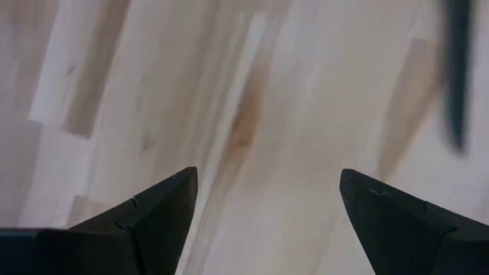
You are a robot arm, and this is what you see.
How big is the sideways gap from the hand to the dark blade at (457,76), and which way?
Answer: Compared with the fingertips, the dark blade at (457,76) sits off to the side by 12.9 cm right.
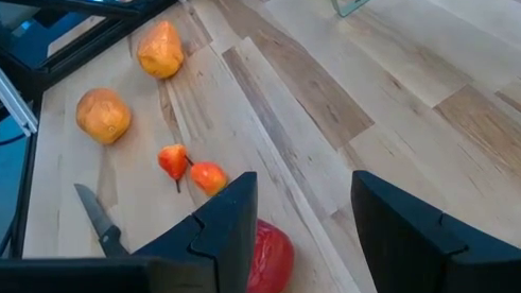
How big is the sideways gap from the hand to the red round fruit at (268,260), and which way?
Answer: Compared with the fingertips, the red round fruit at (268,260) sits off to the side by 1.7 cm left.
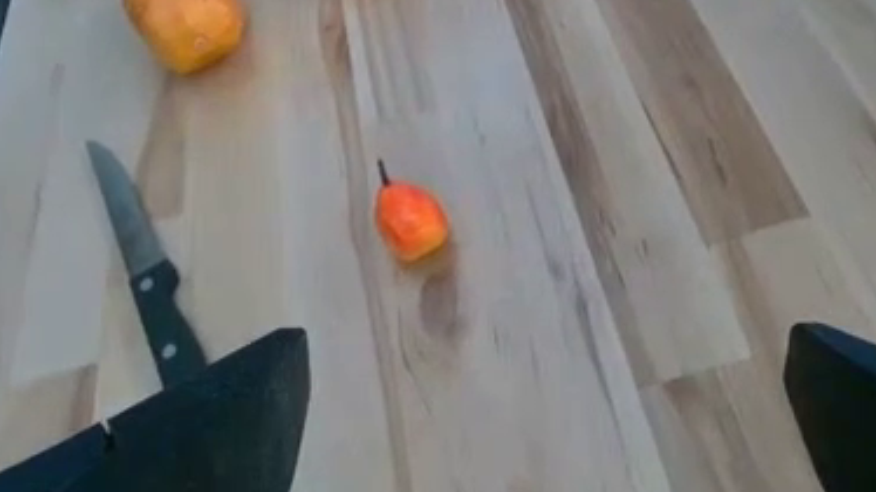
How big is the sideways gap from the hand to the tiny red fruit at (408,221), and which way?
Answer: Compared with the fingertips, the tiny red fruit at (408,221) sits off to the side by 4.5 cm left.
